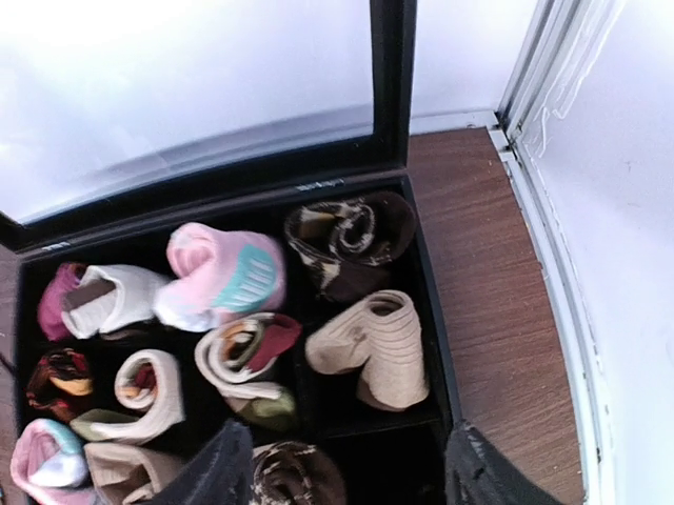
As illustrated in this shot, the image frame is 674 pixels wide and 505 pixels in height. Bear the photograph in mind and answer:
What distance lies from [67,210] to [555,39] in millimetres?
439

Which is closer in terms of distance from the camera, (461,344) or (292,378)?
(292,378)

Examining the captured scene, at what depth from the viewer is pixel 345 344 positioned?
0.225 metres

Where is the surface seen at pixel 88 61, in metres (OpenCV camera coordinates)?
(-0.183, -0.136, 0.188)

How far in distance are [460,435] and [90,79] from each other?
1.018 feet

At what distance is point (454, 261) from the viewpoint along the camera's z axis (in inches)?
11.39

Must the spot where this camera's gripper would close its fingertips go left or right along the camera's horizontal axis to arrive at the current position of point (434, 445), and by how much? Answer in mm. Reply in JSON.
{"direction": "right", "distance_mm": 61}

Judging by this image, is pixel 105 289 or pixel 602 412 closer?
pixel 105 289

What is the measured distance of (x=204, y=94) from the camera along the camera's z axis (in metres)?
0.255

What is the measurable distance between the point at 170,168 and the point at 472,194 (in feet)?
0.966

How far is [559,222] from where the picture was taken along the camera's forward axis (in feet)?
1.117

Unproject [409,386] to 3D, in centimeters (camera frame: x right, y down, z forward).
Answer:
(4.0, 8.2, 20.3)

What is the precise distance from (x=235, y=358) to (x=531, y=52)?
1.159 ft

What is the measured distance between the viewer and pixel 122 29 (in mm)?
176

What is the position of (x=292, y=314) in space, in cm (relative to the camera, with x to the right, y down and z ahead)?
(-3.3, 4.2, 23.3)

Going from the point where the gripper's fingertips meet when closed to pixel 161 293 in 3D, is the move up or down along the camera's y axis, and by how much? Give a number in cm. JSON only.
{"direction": "up", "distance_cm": 3.1}

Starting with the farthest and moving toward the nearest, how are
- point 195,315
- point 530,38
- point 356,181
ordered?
point 530,38
point 356,181
point 195,315

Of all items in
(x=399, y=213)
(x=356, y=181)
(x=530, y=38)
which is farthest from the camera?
(x=530, y=38)

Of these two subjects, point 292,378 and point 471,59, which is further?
point 471,59

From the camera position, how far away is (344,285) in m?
0.220

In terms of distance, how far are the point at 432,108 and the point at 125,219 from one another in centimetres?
30.6

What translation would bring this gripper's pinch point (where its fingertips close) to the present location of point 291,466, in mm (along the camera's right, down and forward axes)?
(-32, 73, 90)

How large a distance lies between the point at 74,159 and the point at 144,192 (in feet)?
0.463

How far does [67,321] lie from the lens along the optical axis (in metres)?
0.205

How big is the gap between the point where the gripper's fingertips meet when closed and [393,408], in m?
0.132

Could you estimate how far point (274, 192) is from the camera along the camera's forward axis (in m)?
0.235

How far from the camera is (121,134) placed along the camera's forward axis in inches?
10.52
